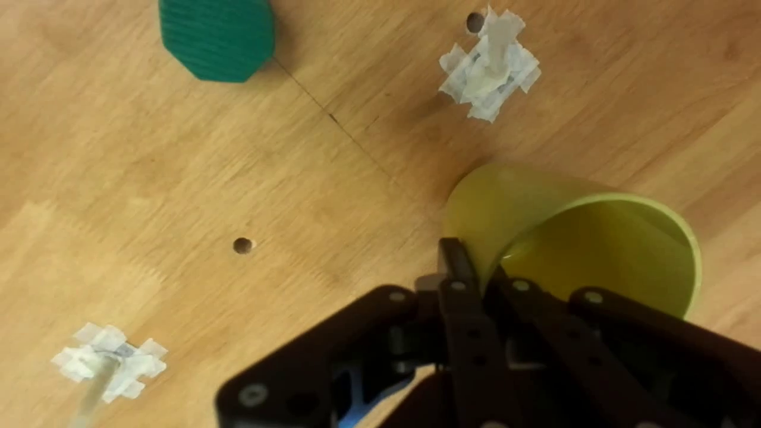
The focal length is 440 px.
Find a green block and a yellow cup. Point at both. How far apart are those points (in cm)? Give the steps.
Green block: pixel (217, 31), depth ≈ 15.2 cm
Yellow cup: pixel (574, 235), depth ≈ 20.8 cm
Offset across the image ≈ 16.6 cm
Depth offset = 20.8 − 15.2 = 5.6 cm
Straight-line distance = √(offset across the image² + depth offset²) = √(16.6² + 5.6²) = 17.5 cm
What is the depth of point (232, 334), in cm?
24.7
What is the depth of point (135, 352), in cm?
23.9
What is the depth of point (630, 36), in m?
0.224
